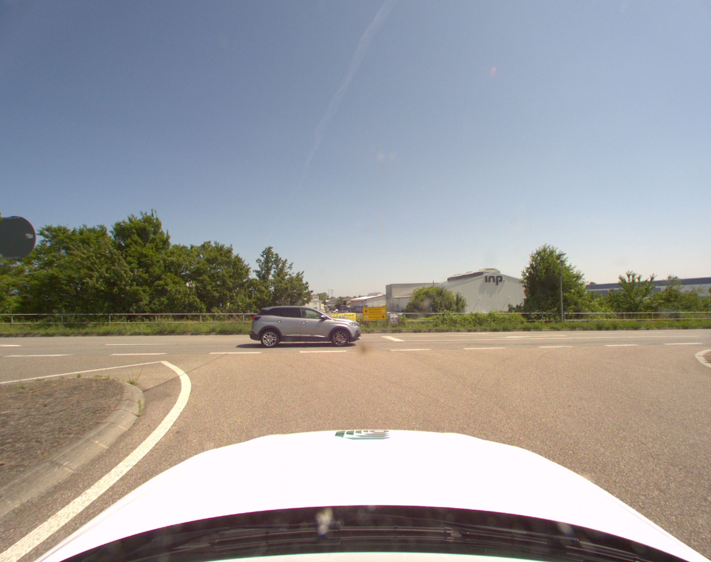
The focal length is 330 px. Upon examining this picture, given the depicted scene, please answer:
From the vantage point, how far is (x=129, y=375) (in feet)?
23.8

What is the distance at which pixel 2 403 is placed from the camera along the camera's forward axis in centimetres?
461

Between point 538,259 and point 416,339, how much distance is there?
64.8 feet

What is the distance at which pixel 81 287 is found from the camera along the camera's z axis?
24.0 m

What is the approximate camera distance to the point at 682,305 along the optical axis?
1215 inches

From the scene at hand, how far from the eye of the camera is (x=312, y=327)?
12712 mm

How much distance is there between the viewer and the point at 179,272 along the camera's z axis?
1082 inches

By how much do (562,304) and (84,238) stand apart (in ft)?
129

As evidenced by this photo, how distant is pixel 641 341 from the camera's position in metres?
14.3

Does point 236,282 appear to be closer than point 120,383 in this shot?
No

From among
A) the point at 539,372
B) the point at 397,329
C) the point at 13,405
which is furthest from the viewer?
the point at 397,329

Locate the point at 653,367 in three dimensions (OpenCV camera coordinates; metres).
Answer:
(7.31, 2.10, 7.92)

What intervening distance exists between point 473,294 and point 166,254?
165ft

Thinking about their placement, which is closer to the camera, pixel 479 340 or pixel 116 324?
pixel 479 340

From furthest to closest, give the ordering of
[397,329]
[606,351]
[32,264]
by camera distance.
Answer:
[32,264], [397,329], [606,351]

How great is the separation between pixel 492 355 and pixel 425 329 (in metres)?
12.4

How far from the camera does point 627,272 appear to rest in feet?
104

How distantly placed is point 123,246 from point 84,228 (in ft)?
13.6

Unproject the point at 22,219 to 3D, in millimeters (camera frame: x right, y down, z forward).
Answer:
(-4718, -852, 4777)

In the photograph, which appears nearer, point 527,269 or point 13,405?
point 13,405

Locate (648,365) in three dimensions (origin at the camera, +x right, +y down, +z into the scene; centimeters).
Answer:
(742, 213, 820)

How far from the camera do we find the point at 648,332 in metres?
21.0

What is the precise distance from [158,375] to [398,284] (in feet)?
237
